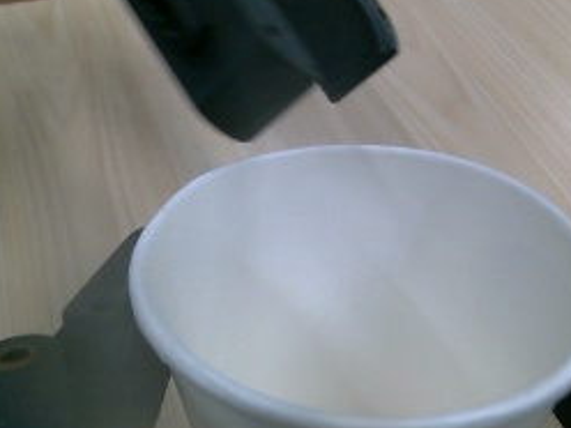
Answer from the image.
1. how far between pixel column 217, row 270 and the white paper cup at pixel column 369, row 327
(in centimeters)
3.1
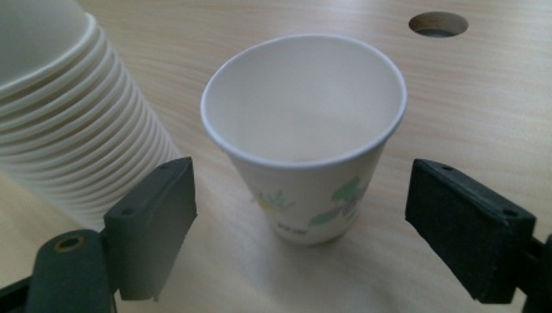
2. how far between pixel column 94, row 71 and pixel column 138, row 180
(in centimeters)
5.9
